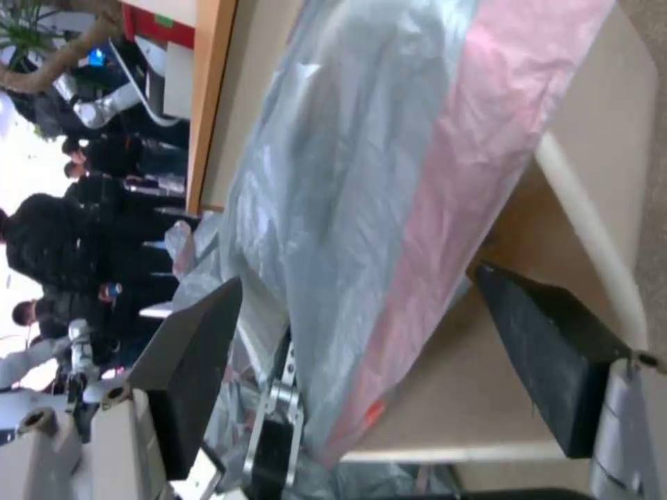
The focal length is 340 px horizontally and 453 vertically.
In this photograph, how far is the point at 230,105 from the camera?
380 millimetres

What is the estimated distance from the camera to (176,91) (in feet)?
3.46

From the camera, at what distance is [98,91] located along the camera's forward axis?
1907 millimetres

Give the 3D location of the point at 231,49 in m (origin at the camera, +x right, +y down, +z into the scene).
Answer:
(-0.101, -0.148, 0.331)

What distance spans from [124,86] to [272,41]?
1974 millimetres

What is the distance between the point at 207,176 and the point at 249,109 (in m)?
0.10

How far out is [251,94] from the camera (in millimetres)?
379

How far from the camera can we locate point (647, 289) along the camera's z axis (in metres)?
0.38

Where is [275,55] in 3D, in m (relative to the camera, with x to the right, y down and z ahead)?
(-0.061, -0.153, 0.353)

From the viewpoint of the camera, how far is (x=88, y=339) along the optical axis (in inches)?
76.63

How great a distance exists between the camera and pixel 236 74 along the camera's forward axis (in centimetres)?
35.4

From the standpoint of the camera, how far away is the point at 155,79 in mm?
1563

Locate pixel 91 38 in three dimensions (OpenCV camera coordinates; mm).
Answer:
(-820, -539, 1133)

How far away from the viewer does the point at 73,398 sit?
1611 millimetres
